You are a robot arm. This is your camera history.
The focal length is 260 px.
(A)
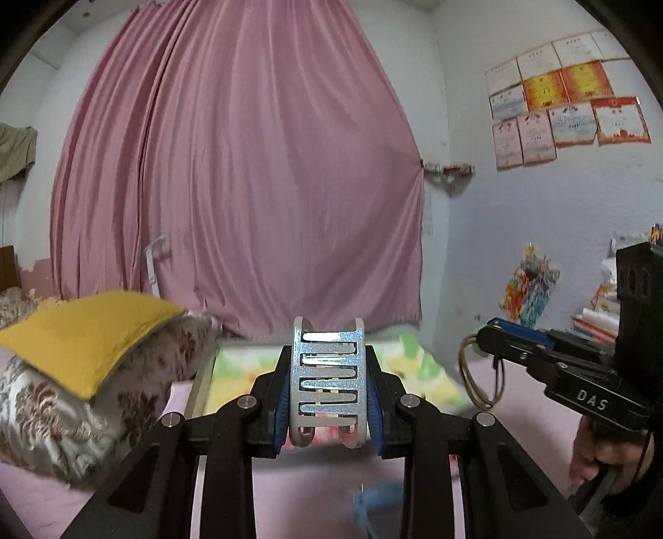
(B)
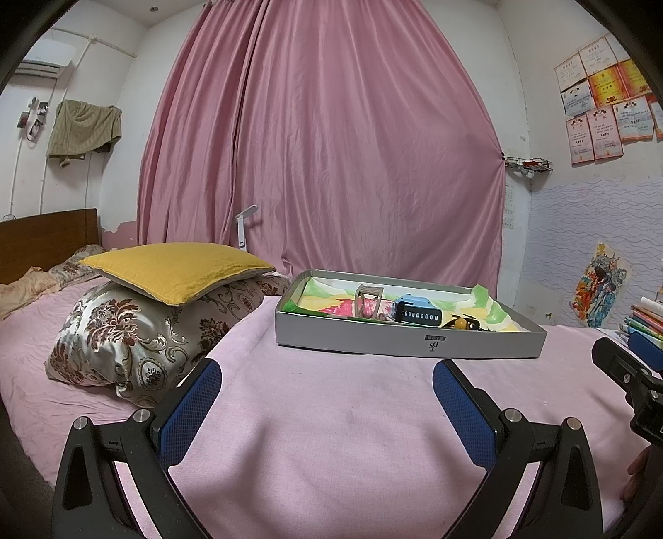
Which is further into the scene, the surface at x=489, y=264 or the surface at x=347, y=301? surface at x=489, y=264
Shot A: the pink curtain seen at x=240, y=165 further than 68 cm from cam Yes.
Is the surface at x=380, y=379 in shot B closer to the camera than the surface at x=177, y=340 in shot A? Yes.
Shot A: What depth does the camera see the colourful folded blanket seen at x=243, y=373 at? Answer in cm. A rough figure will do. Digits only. 36
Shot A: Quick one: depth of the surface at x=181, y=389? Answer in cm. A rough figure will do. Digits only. 29
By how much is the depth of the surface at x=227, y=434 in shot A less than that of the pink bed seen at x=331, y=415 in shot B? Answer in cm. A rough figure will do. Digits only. 11
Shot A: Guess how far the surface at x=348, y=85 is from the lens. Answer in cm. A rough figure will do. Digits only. 111
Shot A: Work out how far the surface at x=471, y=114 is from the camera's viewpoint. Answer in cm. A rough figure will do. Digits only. 110
